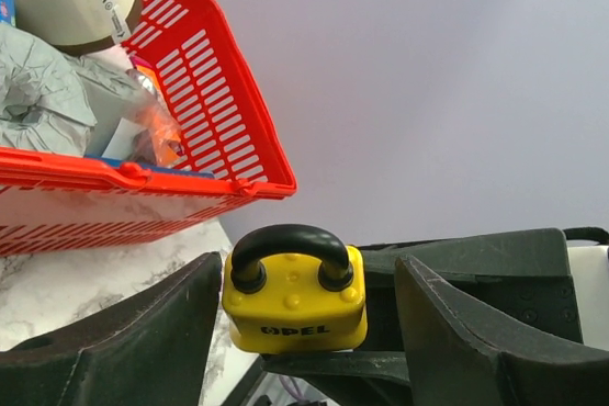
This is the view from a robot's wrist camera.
> Q: lateral offset of the yellow keyed padlock at column 293, row 296 from the end effector's fingertips. (Unit: centimetres) Leave out the unit. Use signs: + is right.
-0.3
> Q: lateral offset of the red basket at column 34, row 201 from the end effector's fingertips. (Unit: centimetres) Leave out the unit. Positive means right.
-20.4
> How far must the end effector move forward until its tips are level with the red basket at column 34, row 201 in centimetres? Leave out the unit.
12.1
